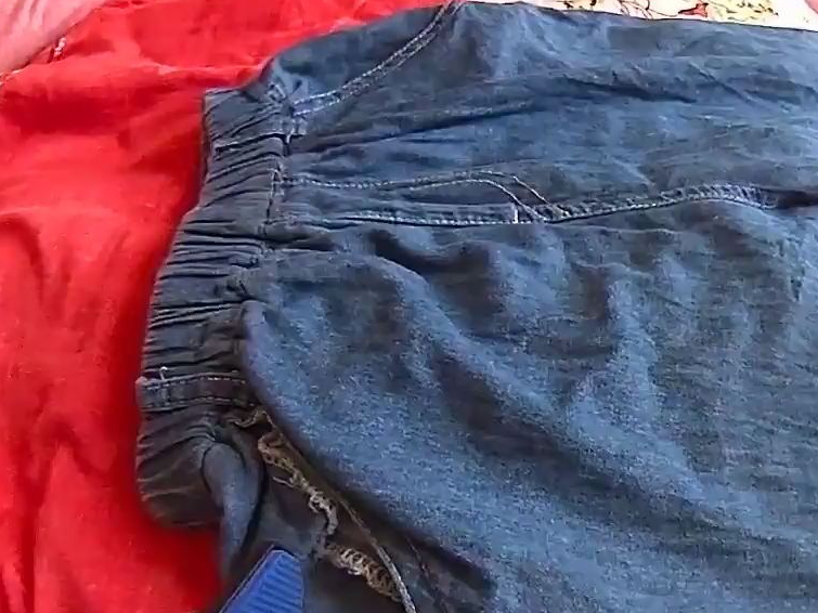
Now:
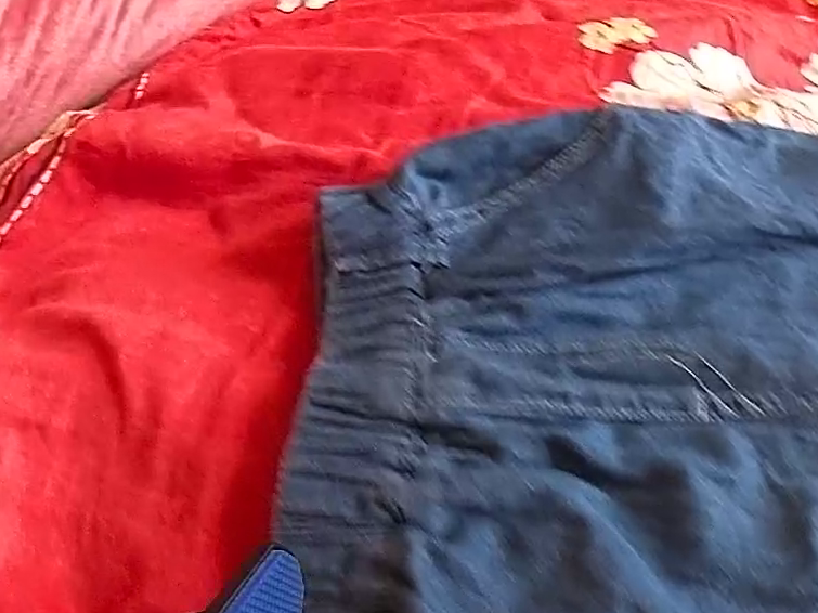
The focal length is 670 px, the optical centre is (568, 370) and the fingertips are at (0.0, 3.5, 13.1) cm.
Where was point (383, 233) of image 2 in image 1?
[254, 117]
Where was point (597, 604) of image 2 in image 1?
[399, 344]
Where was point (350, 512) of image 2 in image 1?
[206, 298]
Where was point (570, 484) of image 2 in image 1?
[387, 265]
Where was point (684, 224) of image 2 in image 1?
[503, 80]
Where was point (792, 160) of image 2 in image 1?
[624, 38]
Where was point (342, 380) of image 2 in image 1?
[210, 214]
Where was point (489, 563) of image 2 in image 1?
[314, 324]
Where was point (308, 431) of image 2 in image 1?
[179, 250]
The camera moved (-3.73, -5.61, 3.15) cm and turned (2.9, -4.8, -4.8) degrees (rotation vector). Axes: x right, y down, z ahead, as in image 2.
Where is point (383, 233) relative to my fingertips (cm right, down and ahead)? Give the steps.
Match in image 1: (254, 117)
Lens distortion: too large to triangulate
Estimated depth ~ 23.7 cm
Right of the camera ~ -6.8 cm
Down from the camera ~ -5.1 cm
Offset = (right, down, depth) - fingertips = (-6.8, -5.1, 23.7) - (0.0, 3.5, 13.1) = (-6.8, -8.6, 10.6) cm
Between the fingers? no
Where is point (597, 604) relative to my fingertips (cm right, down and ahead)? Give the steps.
Match in image 1: (399, 344)
Lens distortion: small
With the camera's turn undone = (399, 344) rotated by (-2.9, 4.8, 4.8) degrees = (459, 367)
Parallax in y = 367 - 604 = -237 px
Pixels from centre = 367 - 370 = -3 px
Depth = (focal length * move down - pixels from centre * move ahead) / parallax = (670 * (-5.61) - (-3) * 3.15) / (-237) = (-3758.7 - (-9.45)) / (-237) = -3749.25 / (-237) = 15.8 cm
Right of the camera ~ 0.7 cm
Down from the camera ~ 5.8 cm
Offset = (right, down, depth) - fingertips = (0.7, 5.8, 15.8) - (0.0, 3.5, 13.1) = (0.7, 2.3, 2.7) cm
Between the fingers? no
